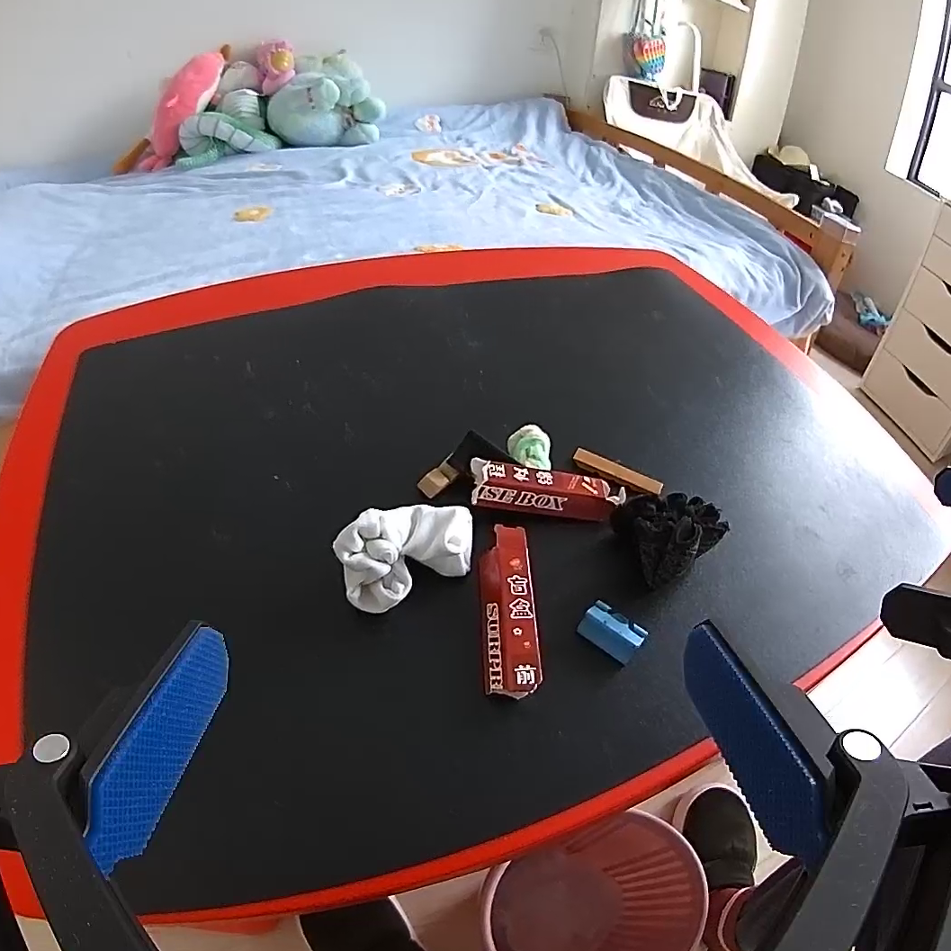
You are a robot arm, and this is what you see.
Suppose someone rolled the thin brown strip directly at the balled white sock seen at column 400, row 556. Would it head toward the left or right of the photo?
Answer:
left
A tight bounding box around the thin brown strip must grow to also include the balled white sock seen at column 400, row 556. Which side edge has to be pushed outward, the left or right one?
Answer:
left
